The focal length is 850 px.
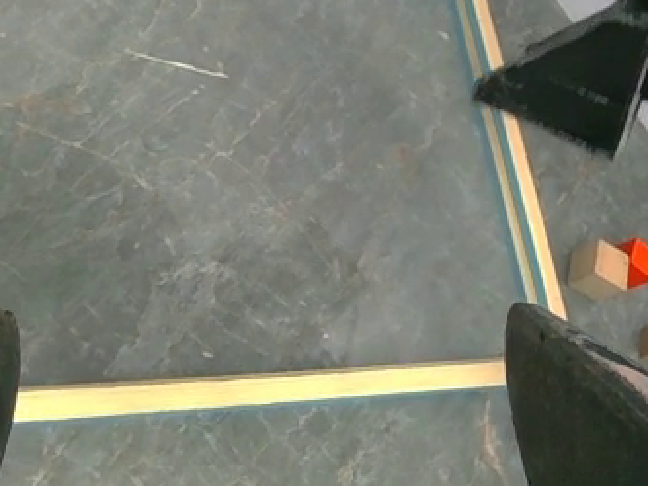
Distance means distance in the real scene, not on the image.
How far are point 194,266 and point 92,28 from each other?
16.3 cm

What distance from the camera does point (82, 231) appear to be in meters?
0.47

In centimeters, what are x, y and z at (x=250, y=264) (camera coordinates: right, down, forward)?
(-4.6, 1.3, 51.4)

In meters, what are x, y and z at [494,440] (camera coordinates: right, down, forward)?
(0.110, 0.128, 0.561)

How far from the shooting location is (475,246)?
0.61 meters

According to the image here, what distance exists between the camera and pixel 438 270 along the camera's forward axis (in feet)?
1.92

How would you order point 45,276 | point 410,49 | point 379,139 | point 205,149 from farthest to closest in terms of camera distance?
1. point 410,49
2. point 379,139
3. point 205,149
4. point 45,276

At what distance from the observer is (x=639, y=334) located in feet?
2.17

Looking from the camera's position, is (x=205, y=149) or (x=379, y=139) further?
(x=379, y=139)

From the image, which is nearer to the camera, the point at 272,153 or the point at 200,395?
the point at 200,395

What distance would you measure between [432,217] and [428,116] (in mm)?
82

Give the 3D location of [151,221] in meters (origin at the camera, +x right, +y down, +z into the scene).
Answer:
(-0.103, -0.013, 0.491)

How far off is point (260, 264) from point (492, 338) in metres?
0.18

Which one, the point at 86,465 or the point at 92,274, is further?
the point at 92,274

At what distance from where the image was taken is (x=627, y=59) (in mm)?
373

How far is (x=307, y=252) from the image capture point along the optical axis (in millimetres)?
537

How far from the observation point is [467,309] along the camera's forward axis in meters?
0.58

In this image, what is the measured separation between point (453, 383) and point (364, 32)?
265 millimetres

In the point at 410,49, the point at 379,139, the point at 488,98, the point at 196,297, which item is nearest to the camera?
the point at 488,98

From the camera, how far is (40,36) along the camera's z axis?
495mm

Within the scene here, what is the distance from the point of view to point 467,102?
65.3cm

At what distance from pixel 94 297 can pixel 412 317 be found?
8.32 inches

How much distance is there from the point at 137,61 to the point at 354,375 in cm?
23.6
